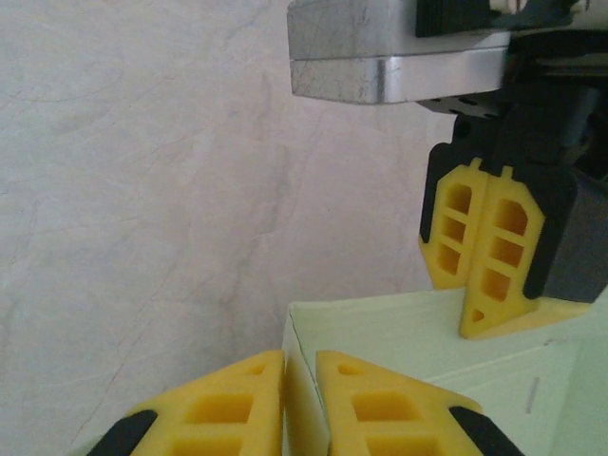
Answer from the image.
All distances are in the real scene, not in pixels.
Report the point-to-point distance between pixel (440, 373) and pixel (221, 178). About 7.8 inches.
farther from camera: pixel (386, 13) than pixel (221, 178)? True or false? False.
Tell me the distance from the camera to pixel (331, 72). About 3.3 inches.
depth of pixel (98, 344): About 7.5 inches.
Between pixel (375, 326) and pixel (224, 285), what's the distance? About 5.4 inches.
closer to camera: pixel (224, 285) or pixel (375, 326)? Pixel (375, 326).
